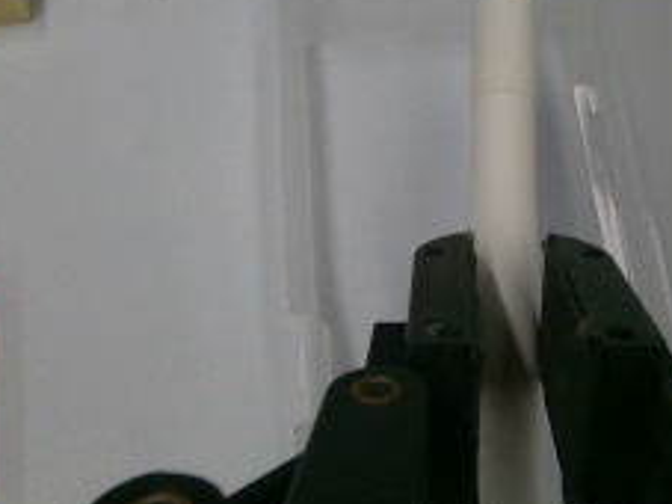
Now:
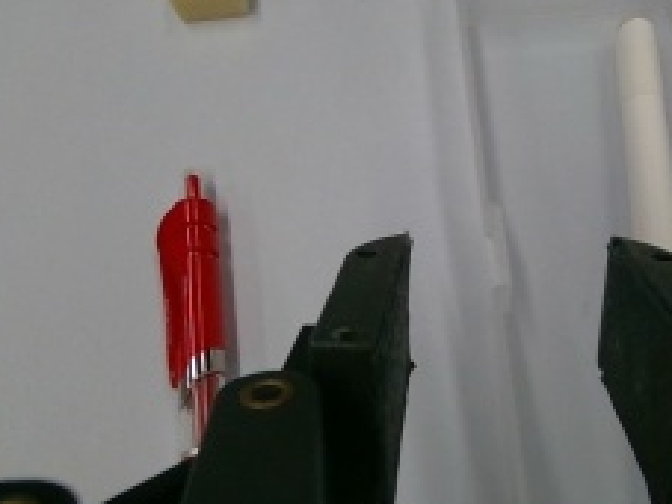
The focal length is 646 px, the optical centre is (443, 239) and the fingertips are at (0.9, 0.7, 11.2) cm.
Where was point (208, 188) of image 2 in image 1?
out of view
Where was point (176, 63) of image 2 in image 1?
out of view
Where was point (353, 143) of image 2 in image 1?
[152, 200]
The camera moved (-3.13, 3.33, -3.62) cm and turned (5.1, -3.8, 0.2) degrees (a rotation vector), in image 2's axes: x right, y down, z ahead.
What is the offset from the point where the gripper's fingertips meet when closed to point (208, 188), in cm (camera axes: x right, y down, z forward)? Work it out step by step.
In image 1: out of view, so can't triangulate
Estimated depth ≈ 18.8 cm
Right of the camera = (x - centre x) × depth / focal length = (208 - 443) × 18.8 / 646 = -6.8 cm
Down from the camera = (y - centre y) × depth / focal length = (188 - 239) × 18.8 / 646 = -1.5 cm
Offset = (right, down, depth) - fingertips = (-6.8, -1.5, 18.8) - (0.9, 0.7, 11.2) = (-7.7, -2.2, 7.6) cm
Would closing now pinch that exact spot? no
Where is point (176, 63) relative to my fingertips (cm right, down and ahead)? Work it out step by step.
In image 1: out of view, so can't triangulate
Estimated depth ≈ 20.6 cm
Right of the camera = (x - centre x) × depth / focal length = (176 - 443) × 20.6 / 646 = -8.5 cm
Down from the camera = (y - centre y) × depth / focal length = (63 - 239) × 20.6 / 646 = -5.6 cm
Offset = (right, down, depth) - fingertips = (-8.5, -5.6, 20.6) - (0.9, 0.7, 11.2) = (-9.4, -6.3, 9.4) cm
Would closing now pinch that exact spot? no
